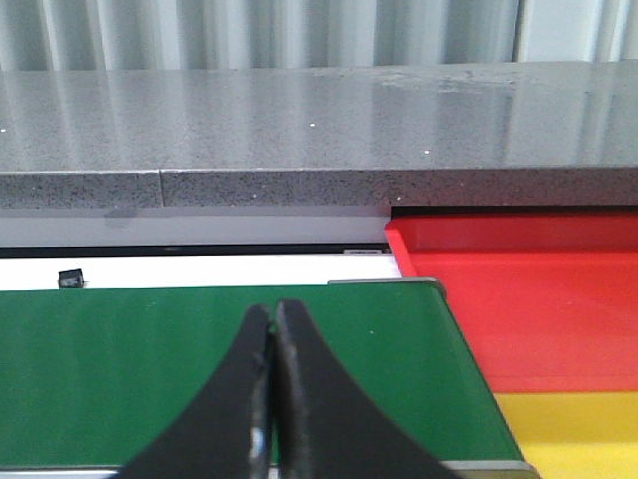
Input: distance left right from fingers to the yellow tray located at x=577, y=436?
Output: Best guess: 17.4cm to the right.
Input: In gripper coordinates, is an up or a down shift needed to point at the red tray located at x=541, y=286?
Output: Shift down.
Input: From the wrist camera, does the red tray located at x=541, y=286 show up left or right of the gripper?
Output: Right, that's it.
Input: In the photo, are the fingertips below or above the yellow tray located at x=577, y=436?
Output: In the photo, the fingertips are above the yellow tray located at x=577, y=436.
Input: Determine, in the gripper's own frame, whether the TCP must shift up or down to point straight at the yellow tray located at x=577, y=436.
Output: It's down in the gripper's frame.
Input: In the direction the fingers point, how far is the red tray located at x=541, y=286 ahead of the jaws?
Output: I'd say 33.5cm.
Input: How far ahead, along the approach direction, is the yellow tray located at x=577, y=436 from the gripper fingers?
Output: It's 16.2cm.
